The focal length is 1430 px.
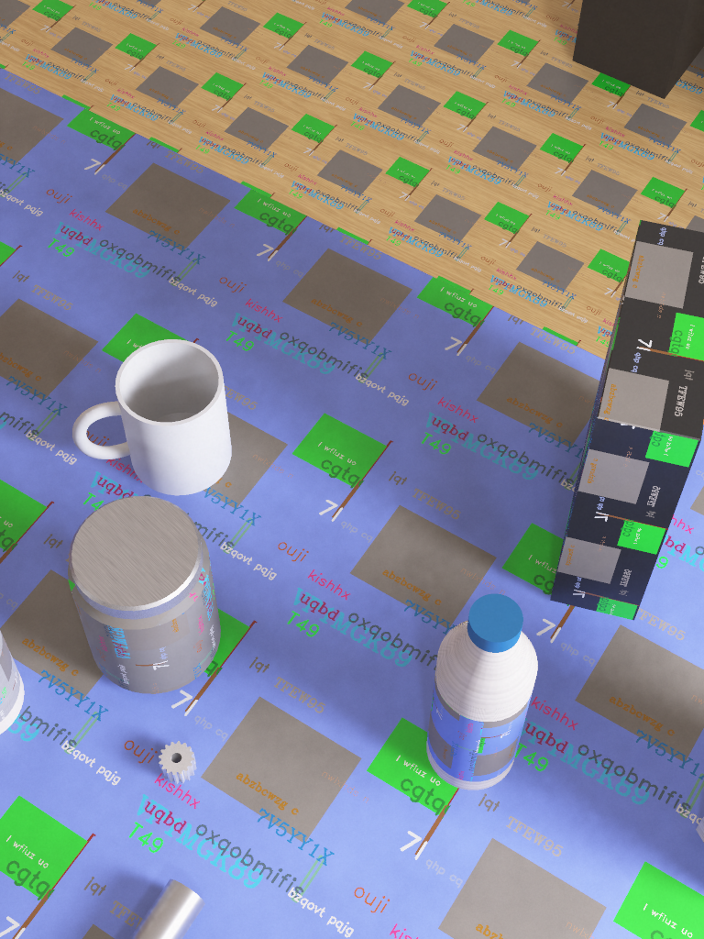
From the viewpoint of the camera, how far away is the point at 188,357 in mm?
1026

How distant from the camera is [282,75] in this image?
2419 mm

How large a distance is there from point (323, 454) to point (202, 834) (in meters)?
0.300

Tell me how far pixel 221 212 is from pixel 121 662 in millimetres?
443

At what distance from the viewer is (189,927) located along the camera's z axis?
34.11 inches

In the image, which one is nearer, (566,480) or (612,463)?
(612,463)

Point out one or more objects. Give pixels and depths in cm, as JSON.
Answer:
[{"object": "bottle", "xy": [481, 695], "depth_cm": 81.5}, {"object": "gear", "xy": [177, 762], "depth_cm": 93.7}]

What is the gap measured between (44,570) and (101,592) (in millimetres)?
160

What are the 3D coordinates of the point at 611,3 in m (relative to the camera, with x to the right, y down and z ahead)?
(0.418, -0.749, 2.304)

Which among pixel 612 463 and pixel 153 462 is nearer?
pixel 612 463

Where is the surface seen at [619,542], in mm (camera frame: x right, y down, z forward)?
(171, 47, 918)

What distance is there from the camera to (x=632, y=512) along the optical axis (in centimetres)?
88.6

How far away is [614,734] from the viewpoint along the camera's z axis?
3.116 feet

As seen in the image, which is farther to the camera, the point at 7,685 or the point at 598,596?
the point at 598,596

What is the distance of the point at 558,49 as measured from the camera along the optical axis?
96.74 inches

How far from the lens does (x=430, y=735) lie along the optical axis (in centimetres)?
91.2

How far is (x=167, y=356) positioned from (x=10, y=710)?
270 mm

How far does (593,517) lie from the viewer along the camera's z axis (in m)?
0.903
